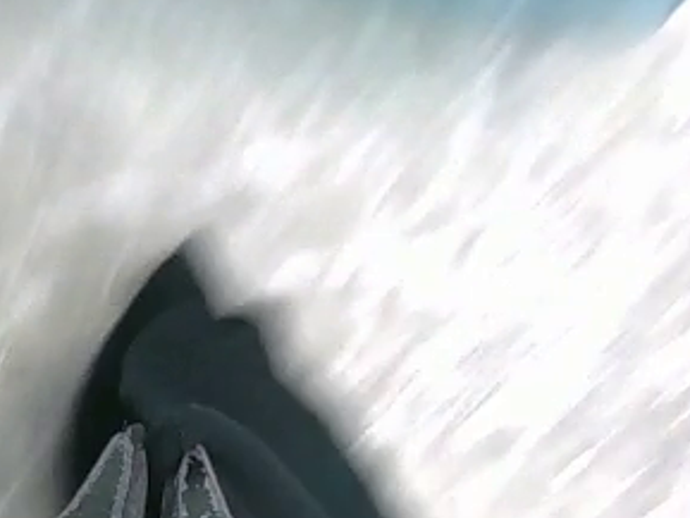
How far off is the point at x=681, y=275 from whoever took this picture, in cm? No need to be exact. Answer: Maybe 53 centimeters.
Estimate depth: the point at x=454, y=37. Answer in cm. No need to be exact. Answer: 44 centimeters from the camera.
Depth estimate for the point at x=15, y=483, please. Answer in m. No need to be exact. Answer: Roughly 0.31 meters from the viewpoint.
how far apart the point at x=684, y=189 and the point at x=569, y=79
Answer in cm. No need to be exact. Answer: They're about 10 centimeters apart.
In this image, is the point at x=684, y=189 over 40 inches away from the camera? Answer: No
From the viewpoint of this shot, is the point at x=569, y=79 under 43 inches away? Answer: Yes
